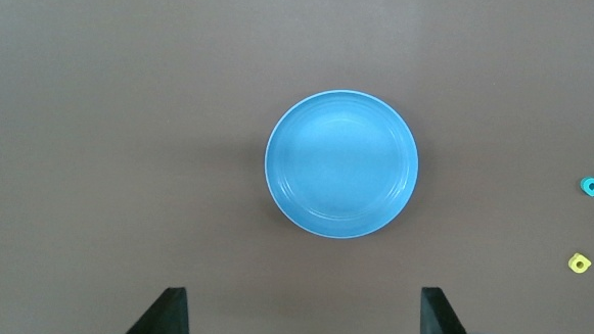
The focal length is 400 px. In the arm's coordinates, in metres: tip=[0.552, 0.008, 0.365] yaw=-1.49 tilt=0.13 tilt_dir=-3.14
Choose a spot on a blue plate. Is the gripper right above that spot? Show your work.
Blue plate: pixel (343, 162)
Where the gripper would land: (325, 133)
Gap right in the picture ≈ 0.023 m
Gap up in the picture ≈ -0.041 m
Picture right, in the arm's axes = (cos(yaw), sin(yaw)) = (cos(-1.49), sin(-1.49)) = (0.081, -0.997)
Picture up, in the arm's axes = (-sin(yaw), cos(yaw)) = (0.997, 0.081)
Move = gap right × picture right + gap up × picture up = 0.023 × (0.081, -0.997) + (-0.041) × (0.997, 0.081) = (-0.039, -0.026) m
Goal = tip + move = (0.552, 0.008) + (-0.039, -0.026) = (0.513, -0.018) m
Distance to move = √((-0.039)² + (-0.026)²) = 0.047 m
Lined up (within 0.02 m)? 0.047 ≥ 0.02, so no
